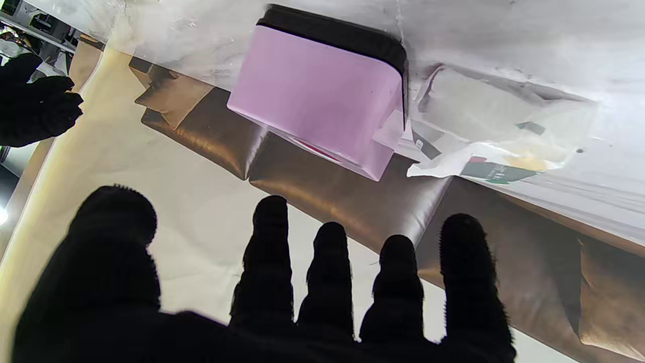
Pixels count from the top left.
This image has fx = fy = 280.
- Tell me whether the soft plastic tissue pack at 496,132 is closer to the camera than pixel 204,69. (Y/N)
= Y
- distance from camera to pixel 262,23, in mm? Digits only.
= 205
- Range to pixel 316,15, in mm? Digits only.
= 181
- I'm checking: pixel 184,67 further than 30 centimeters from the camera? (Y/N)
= Y
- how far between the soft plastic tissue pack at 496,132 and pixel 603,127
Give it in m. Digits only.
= 0.069
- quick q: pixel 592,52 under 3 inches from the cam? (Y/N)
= N
